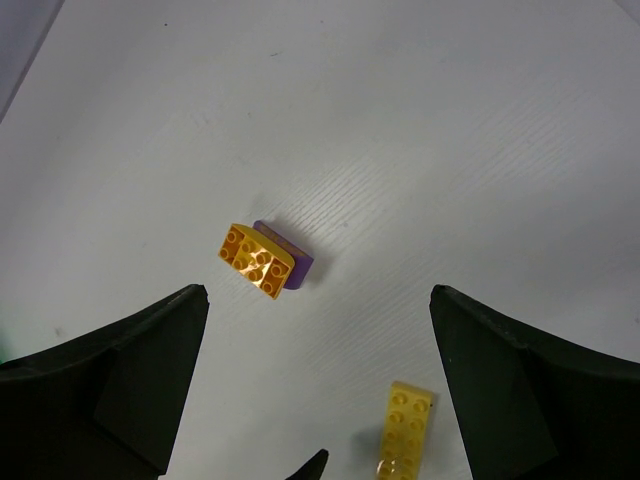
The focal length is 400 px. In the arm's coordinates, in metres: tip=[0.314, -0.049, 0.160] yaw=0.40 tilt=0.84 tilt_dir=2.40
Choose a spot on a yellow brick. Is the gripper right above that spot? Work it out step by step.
Yellow brick: at (410, 402)
Spot straight below the gripper: (410, 243)
Offset right in the picture ≈ 0.004 m
Offset up in the picture ≈ -0.121 m
Picture right, in the arm's axes = (cos(yaw), sin(yaw)) = (cos(0.40), sin(0.40)) = (0.921, 0.389)
Picture up, in the arm's axes = (-sin(yaw), cos(yaw)) = (-0.389, 0.921)
Move = offset right × picture right + offset up × picture up = 0.004 × (0.921, 0.389) + (-0.121) × (-0.389, 0.921) = (0.051, -0.110) m
Target = tip + move = (0.314, -0.049) + (0.051, -0.110) = (0.365, -0.159) m
Length of the move = √(0.051² + (-0.110)²) = 0.121 m
Lined up (within 0.02 m)? 0.121 ≥ 0.02, so no
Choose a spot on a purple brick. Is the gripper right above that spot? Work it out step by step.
Purple brick: at (303, 259)
Spot straight below the gripper: (410, 243)
Offset right in the picture ≈ -0.084 m
Offset up in the picture ≈ -0.016 m
Picture right, in the arm's axes = (cos(yaw), sin(yaw)) = (cos(0.40), sin(0.40)) = (0.921, 0.389)
Picture up, in the arm's axes = (-sin(yaw), cos(yaw)) = (-0.389, 0.921)
Move = offset right × picture right + offset up × picture up = -0.084 × (0.921, 0.389) + (-0.016) × (-0.389, 0.921) = (-0.071, -0.047) m
Target = tip + move = (0.314, -0.049) + (-0.071, -0.047) = (0.243, -0.096) m
Length of the move = √((-0.071)² + (-0.047)²) = 0.085 m
Lined up (within 0.02 m)? 0.085 ≥ 0.02, so no
